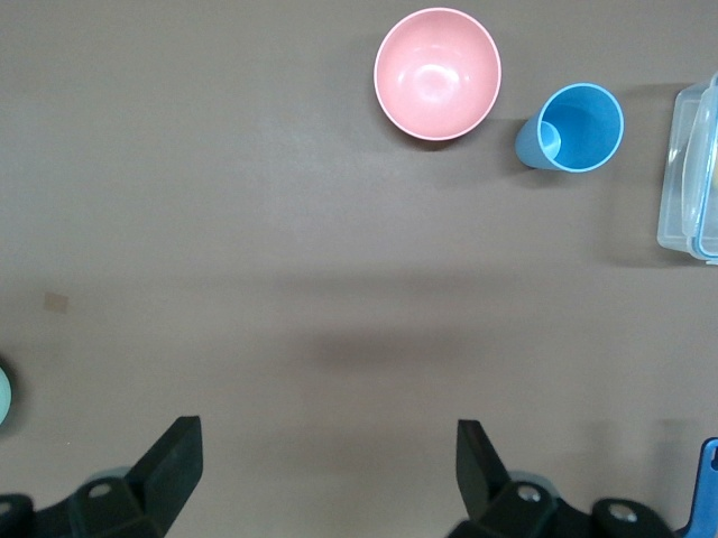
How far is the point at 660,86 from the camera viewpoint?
0.51 metres

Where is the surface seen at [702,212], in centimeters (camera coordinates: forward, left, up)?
(45.7, -36.3, 6.2)

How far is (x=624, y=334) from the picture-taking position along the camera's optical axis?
552 millimetres

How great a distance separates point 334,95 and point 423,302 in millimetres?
273

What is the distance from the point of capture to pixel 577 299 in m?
0.55

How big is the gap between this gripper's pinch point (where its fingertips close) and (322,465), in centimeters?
46.6

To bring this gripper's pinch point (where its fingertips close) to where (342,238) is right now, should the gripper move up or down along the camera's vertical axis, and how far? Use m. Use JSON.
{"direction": "up", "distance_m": 0.100}

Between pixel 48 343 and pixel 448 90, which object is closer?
pixel 448 90

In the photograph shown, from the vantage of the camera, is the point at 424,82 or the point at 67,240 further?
the point at 67,240

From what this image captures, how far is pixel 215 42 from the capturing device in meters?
0.51

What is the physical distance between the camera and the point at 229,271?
0.55 m

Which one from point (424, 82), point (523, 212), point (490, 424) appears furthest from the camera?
point (490, 424)

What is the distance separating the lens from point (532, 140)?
443mm

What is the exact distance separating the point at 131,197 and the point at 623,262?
617mm

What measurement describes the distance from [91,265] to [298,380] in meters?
0.30

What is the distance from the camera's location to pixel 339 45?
1.667 feet

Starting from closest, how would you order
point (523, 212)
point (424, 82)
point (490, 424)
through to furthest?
point (424, 82)
point (523, 212)
point (490, 424)

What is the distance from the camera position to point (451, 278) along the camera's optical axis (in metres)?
0.54

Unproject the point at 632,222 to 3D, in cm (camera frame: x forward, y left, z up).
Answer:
(53.3, -33.4, 6.0)

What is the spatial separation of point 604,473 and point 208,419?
0.54 metres

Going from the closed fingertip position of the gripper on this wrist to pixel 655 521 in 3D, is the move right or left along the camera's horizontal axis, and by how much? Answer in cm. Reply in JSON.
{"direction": "right", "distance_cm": 7.5}

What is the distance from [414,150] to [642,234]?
30.2 cm

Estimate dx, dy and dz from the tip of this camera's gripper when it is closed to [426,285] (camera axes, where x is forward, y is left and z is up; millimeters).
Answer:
(382, -92, 42)

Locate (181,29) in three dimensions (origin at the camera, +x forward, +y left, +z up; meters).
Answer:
(0.507, 0.213, 0.285)

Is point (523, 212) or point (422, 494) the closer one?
point (523, 212)

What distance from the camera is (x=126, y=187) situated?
533 millimetres

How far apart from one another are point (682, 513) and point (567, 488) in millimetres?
161
